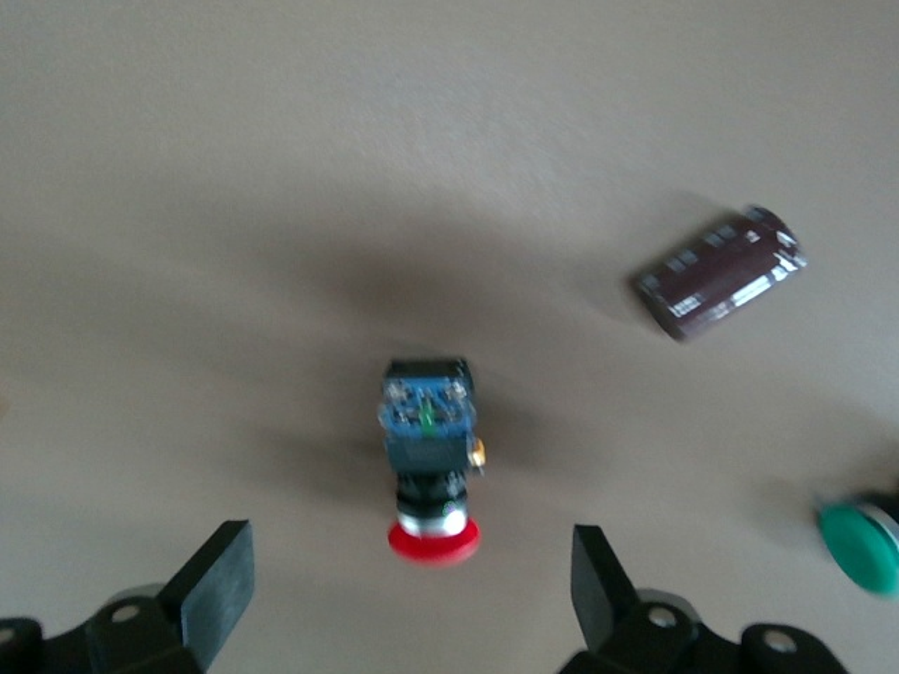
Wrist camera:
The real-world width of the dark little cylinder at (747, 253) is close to 1.2 inches.
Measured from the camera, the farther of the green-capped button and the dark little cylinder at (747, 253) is the green-capped button.
